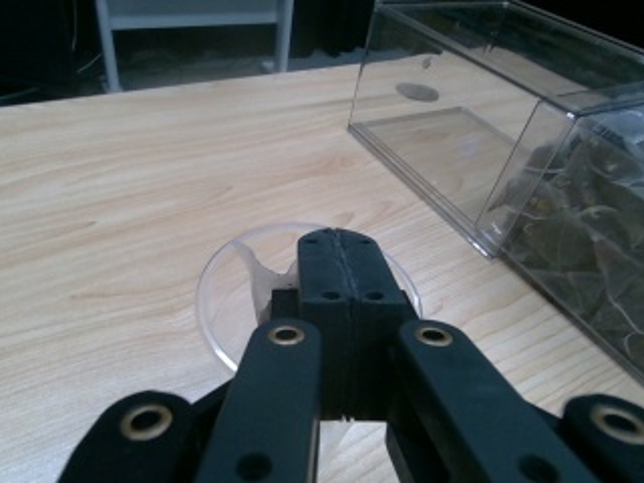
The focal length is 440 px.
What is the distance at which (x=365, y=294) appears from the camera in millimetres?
85

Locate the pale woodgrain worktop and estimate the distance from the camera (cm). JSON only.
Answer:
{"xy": [65, 202], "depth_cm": 27.9}

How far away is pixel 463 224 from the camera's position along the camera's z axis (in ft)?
1.052

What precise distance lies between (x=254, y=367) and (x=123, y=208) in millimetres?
256

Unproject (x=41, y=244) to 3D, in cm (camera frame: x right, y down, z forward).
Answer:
(-16.8, 0.2, 24.9)

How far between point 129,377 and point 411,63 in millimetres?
278

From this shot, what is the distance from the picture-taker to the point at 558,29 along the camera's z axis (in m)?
0.378

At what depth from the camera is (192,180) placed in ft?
1.044

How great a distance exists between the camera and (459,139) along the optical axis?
303 millimetres

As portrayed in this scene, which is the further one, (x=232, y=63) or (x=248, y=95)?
(x=232, y=63)

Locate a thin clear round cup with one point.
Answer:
[246,288]

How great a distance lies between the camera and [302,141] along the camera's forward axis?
384 millimetres

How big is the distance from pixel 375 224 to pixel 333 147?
102 mm

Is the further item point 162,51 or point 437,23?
point 162,51

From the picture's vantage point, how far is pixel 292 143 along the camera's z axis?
1.245 feet

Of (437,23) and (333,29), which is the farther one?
(333,29)

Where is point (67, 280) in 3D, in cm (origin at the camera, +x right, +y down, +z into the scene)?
(-14.2, 2.2, 23.3)

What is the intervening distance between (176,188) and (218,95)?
0.154 m

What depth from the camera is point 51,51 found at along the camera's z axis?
132.5 centimetres
